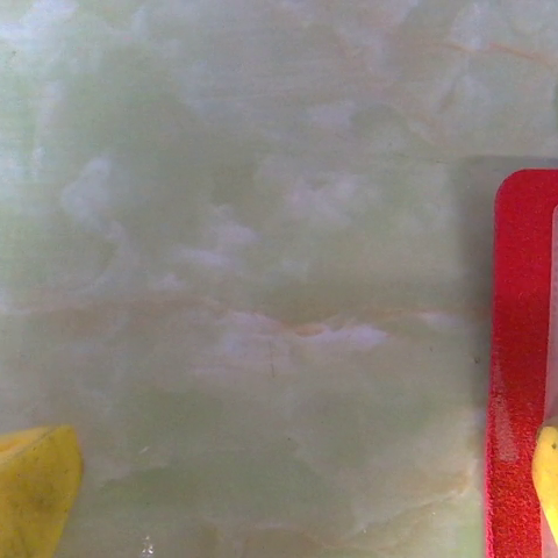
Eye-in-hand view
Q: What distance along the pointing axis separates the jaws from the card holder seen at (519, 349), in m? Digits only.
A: 0.006
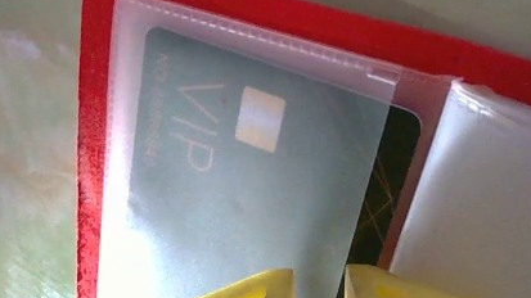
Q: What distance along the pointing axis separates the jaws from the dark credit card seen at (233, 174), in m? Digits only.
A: 0.014
